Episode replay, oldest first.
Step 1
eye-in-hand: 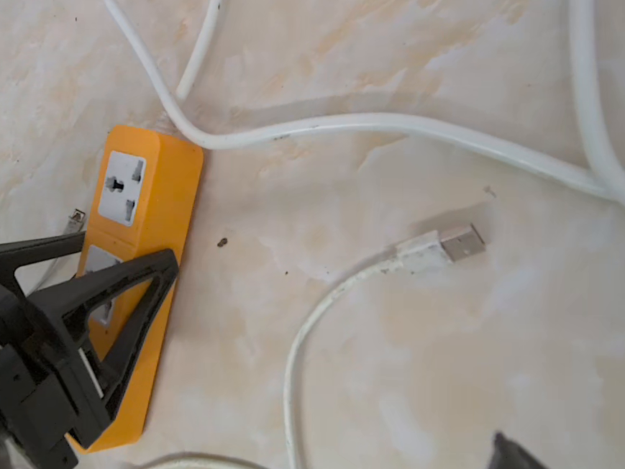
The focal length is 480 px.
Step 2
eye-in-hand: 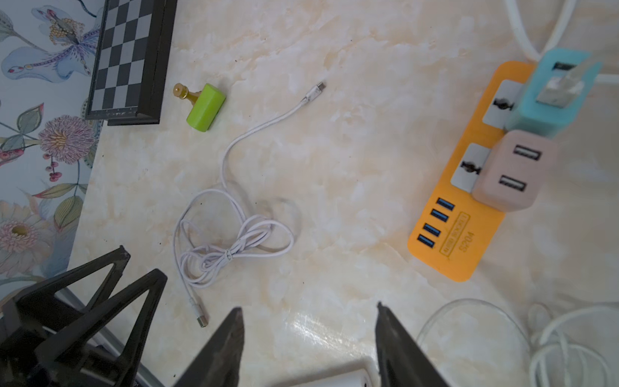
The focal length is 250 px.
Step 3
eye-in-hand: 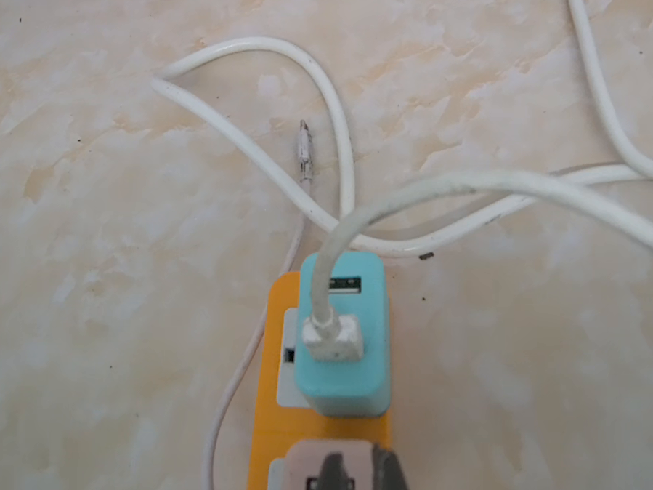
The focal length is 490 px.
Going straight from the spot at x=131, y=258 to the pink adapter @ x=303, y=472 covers 16.0 centimetres.
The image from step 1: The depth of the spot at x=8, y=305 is 17.8 centimetres.
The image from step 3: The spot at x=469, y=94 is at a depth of 25.4 centimetres.
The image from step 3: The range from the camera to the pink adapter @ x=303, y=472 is 12.5 centimetres.
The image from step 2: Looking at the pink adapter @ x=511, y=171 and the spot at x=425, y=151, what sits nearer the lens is the pink adapter @ x=511, y=171.
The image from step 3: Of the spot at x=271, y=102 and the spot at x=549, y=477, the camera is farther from the spot at x=271, y=102.
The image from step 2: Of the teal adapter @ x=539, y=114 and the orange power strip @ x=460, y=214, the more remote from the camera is the orange power strip.
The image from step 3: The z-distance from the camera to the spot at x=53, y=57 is 30.9 centimetres.
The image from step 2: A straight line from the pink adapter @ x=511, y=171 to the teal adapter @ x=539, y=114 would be 3.4 centimetres long.
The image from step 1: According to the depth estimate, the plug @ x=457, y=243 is 19.4 centimetres from the camera.
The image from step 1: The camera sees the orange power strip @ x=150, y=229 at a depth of 22.9 centimetres.
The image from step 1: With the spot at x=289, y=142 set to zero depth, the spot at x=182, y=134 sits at 3.8 centimetres.
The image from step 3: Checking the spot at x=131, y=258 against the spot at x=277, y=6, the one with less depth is the spot at x=131, y=258.
